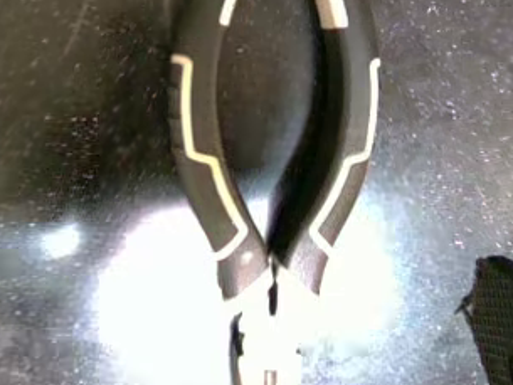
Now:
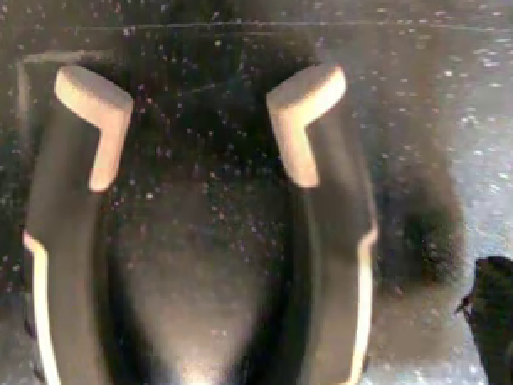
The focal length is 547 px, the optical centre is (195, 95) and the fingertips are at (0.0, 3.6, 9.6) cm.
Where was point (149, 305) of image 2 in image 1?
[238, 121]
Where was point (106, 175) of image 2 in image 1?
[227, 18]
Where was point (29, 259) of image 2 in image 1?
[179, 69]
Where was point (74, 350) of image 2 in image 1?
[204, 125]
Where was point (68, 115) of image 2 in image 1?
out of view
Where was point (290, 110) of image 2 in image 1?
out of view
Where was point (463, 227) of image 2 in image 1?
[431, 79]
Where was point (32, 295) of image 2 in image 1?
[180, 91]
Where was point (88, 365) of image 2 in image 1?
[213, 136]
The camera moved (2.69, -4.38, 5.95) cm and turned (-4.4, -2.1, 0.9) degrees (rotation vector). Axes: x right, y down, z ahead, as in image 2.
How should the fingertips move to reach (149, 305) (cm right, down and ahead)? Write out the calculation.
Same point in image 1: (238, 121)
Lens distortion: small
With the camera's turn undone = (238, 121) rotated by (4.4, 2.1, -0.9) degrees = (258, 78)
Shift in y = 78 - 305 = -227 px
Pixels from centre = 78 - 95 = -17 px
Depth = (focal length * move down - pixels from centre * move ahead) / shift = (547 * (-4.38) - (-17) * 5.95) / (-227) = (-2395.86 - (-101.15)) / (-227) = -2294.71 / (-227) = 10.1 cm
Right of the camera = (x - centre x) * depth / focal length = (149 - 195) * 10.1 / 547 = -0.8 cm
Down from the camera = (y - centre y) * depth / focal length = (305 - 95) * 10.1 / 547 = 3.9 cm
Offset = (right, down, depth) - fingertips = (-0.8, 3.9, 10.1) - (0.0, 3.6, 9.6) = (-0.8, 0.3, 0.5) cm
Between the fingers? yes
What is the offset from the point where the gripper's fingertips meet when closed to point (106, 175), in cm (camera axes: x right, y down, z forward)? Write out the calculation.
Same point in image 1: (227, 18)
Lens distortion: small
With the camera's turn undone = (227, 18) rotated by (4.4, 2.1, -0.9) degrees = (246, -26)
Shift in y = -26 - 175 = -201 px
Pixels from centre = -26 - 95 = -121 px
Depth = (focal length * move down - pixels from centre * move ahead) / shift = (547 * (-4.38) - (-121) * 5.95) / (-201) = (-2395.86 - (-719.95)) / (-201) = -1675.91 / (-201) = 8.3 cm
Right of the camera = (x - centre x) * depth / focal length = (106 - 195) * 8.3 / 547 = -1.4 cm
Down from the camera = (y - centre y) * depth / focal length = (175 - 95) * 8.3 / 547 = 1.2 cm
Offset = (right, down, depth) - fingertips = (-1.4, 1.2, 8.3) - (0.0, 3.6, 9.6) = (-1.4, -2.4, -1.3) cm
Between the fingers? no
